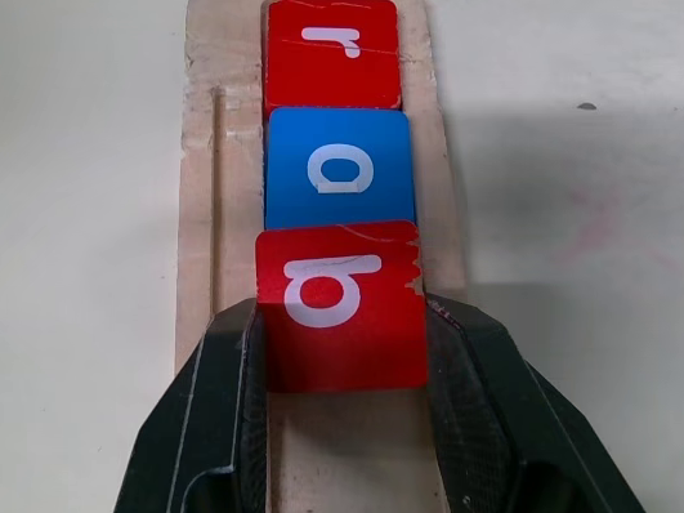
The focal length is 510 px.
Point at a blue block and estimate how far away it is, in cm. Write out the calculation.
Location: (338, 161)
Edge pixels: (268, 168), (411, 168)
Apparent size = 411 - 268 = 143 px
Physical size ≈ 3.1 cm
Depth = focal length · physical size / apparent size = 510 · 3.1 / 143 = 11.1 cm
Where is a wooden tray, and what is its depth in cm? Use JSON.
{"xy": [358, 511], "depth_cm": 9.4}
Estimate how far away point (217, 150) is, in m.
0.119
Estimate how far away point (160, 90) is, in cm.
12.7
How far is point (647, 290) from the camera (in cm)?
11.1
